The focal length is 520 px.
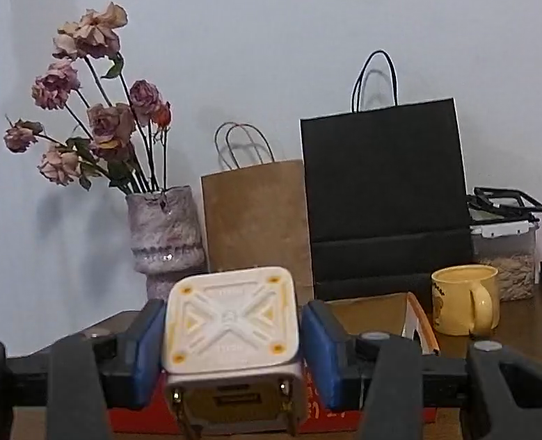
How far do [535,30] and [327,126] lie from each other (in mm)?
418

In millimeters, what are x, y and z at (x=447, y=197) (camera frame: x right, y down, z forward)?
(267, -31, 755)

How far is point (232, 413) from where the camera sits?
0.405 feet

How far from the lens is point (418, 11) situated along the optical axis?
2.746ft

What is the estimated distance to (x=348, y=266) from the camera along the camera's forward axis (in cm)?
81.2

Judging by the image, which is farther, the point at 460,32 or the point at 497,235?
the point at 460,32

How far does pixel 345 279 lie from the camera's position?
0.81 m

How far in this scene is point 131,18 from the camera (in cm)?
100.0

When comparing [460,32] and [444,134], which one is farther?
[460,32]

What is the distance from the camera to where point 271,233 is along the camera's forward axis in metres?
0.89

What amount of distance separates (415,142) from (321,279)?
262 millimetres

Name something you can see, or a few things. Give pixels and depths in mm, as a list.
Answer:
- yellow mug (465,299): 634 mm

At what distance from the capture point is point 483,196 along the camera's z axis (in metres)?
0.76

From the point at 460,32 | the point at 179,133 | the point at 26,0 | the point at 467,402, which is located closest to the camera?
the point at 467,402

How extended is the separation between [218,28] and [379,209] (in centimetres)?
47.1

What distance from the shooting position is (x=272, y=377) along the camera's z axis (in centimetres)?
11.8

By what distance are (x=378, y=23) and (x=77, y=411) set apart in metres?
0.90

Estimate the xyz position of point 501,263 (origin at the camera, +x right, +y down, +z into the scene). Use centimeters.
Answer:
(36.1, 7.2, 75.1)
